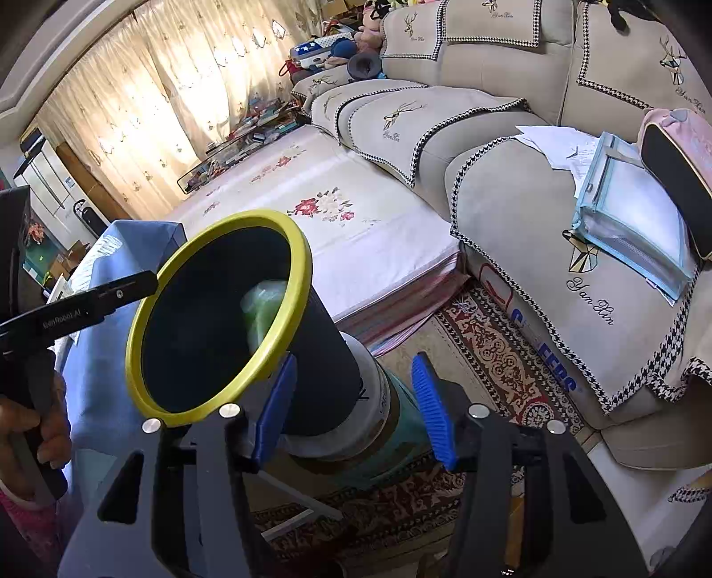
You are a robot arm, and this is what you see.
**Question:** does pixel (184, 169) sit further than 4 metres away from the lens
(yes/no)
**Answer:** No.

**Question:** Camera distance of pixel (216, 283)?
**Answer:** 0.32 metres.

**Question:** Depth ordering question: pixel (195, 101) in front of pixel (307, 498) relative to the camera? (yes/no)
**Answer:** No.

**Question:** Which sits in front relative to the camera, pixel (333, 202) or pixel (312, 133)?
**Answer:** Pixel (333, 202).

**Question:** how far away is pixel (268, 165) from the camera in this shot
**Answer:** 1.68 metres.

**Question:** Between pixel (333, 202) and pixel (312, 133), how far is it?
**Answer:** 1.10 metres.

